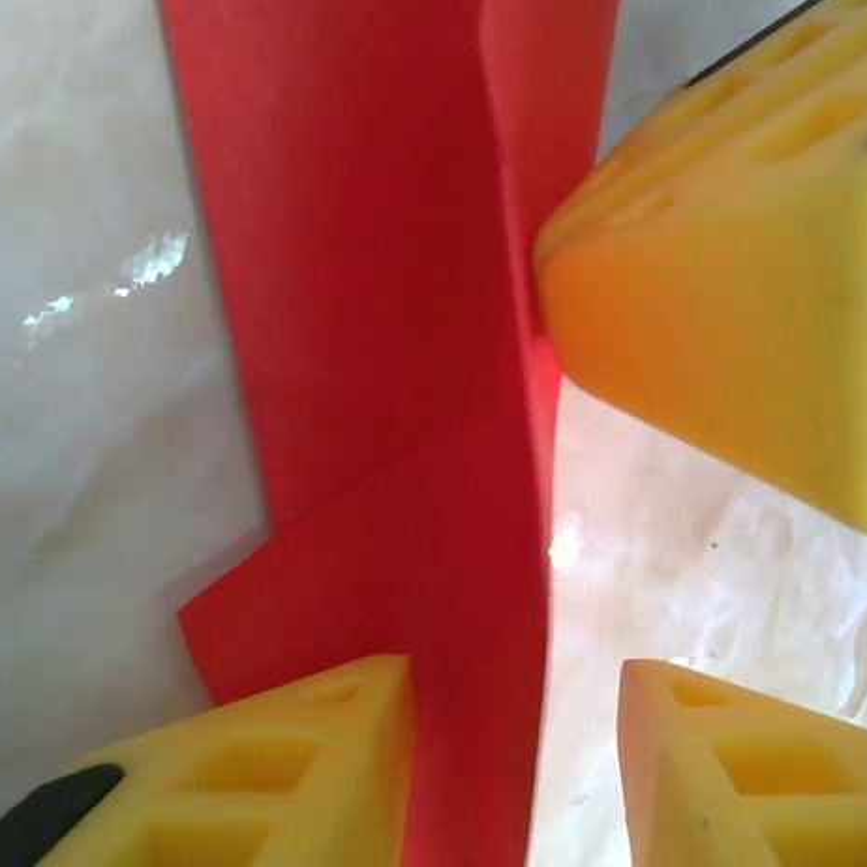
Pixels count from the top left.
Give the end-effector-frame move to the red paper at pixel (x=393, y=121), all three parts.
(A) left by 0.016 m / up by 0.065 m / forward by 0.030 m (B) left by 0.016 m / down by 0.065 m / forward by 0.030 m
(A) left by 0.016 m / up by 0.065 m / forward by 0.030 m
